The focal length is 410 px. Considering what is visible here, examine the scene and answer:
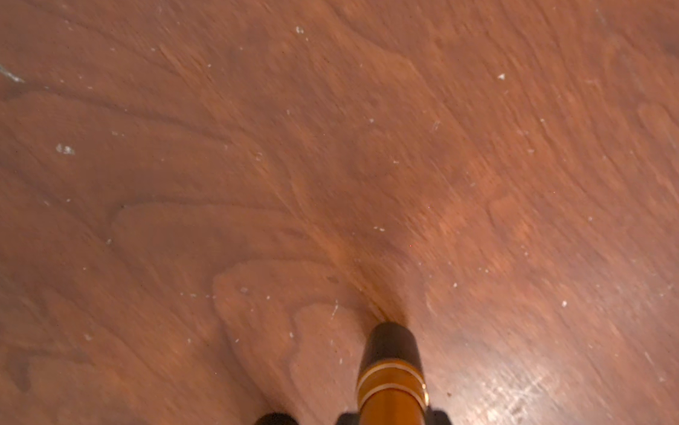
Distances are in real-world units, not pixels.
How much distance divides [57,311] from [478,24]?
0.181m

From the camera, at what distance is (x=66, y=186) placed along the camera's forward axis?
16.0 centimetres

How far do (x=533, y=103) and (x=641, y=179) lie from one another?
0.050 m

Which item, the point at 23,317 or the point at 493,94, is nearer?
the point at 493,94

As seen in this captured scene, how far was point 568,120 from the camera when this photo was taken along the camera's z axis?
0.454 feet

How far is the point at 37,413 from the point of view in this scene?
17.0 cm

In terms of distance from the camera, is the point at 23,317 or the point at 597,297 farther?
the point at 23,317

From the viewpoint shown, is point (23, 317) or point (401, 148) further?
point (23, 317)

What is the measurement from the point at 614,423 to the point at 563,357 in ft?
0.108

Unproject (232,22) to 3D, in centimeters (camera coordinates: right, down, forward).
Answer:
(-3.7, -6.3, 14.8)

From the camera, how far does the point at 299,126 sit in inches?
5.86

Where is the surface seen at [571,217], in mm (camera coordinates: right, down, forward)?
(87, 2, 142)

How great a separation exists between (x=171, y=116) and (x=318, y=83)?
0.175ft

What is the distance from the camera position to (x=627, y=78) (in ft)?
0.442

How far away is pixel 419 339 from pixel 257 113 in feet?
0.321

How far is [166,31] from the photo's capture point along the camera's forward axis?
150mm

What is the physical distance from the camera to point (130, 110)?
0.155m

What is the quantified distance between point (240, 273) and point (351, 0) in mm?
100

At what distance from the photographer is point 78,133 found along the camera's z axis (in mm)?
158

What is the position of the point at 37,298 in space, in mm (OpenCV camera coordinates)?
(-107, 29, 166)

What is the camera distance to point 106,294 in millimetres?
163
